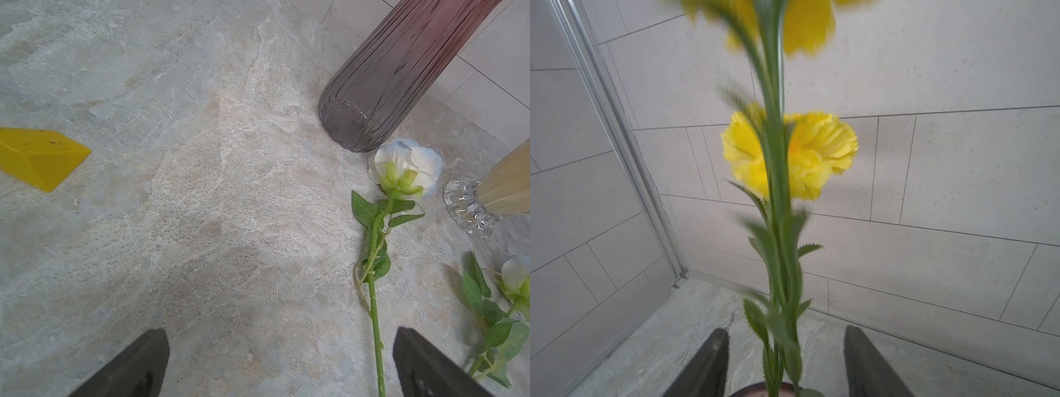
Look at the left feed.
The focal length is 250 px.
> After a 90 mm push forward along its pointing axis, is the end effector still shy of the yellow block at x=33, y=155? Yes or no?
no
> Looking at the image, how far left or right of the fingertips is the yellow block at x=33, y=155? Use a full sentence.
With respect to the gripper tips, the lateral displacement of the yellow block at x=33, y=155 is 0.139 m to the left.
